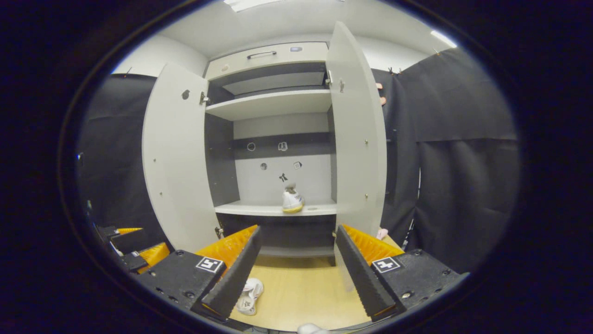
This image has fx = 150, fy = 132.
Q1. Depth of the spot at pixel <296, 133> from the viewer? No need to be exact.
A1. Looks like 710 millimetres.

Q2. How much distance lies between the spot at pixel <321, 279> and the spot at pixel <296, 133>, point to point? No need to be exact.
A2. About 768 millimetres apart.

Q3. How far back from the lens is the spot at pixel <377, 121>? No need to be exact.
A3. Its depth is about 178 millimetres.

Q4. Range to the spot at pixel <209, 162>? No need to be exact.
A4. It's about 513 millimetres away.

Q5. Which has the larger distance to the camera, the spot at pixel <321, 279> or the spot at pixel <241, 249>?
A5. Farther: the spot at pixel <321, 279>

